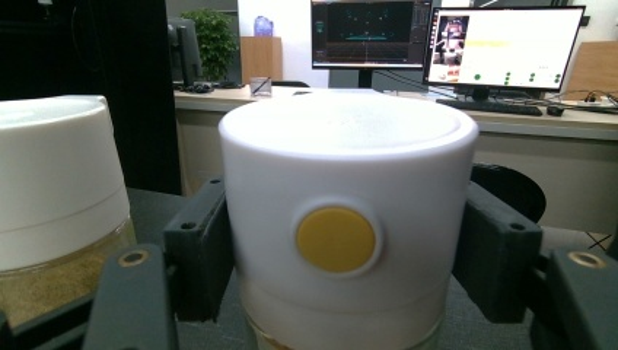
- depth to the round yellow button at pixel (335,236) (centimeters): 6
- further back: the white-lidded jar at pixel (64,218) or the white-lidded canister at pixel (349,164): white-lidded jar
